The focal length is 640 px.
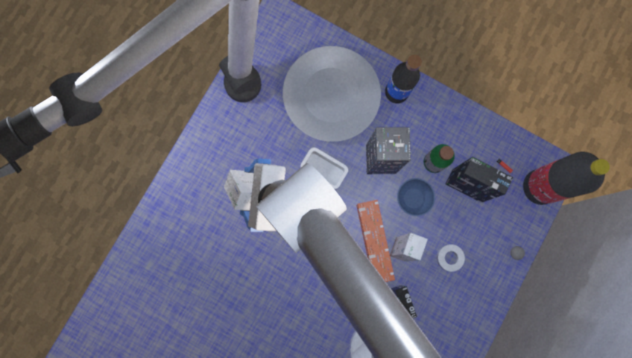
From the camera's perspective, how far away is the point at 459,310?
150.4 centimetres

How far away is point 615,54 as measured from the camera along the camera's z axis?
8.452 ft

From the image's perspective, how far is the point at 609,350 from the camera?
129.3 cm

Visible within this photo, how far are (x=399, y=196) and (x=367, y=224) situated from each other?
0.357 ft

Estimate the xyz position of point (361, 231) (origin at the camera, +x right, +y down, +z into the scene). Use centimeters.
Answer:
(10.8, 12.4, 152.1)

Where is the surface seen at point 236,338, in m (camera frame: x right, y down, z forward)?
(-0.182, 0.367, 1.478)

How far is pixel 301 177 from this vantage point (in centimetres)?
105.1

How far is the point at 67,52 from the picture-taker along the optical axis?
250.2 cm

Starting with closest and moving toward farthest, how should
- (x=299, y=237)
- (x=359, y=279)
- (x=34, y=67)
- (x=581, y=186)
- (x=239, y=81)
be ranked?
(x=359, y=279) < (x=299, y=237) < (x=581, y=186) < (x=239, y=81) < (x=34, y=67)

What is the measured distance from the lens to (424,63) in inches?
100.17

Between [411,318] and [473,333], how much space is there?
615 mm

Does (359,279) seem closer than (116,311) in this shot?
Yes

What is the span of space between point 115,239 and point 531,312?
1492 millimetres

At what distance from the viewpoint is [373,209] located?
149.0 centimetres

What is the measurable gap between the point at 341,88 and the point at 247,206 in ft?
1.50

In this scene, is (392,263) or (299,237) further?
(392,263)

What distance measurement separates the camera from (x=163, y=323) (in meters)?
1.48
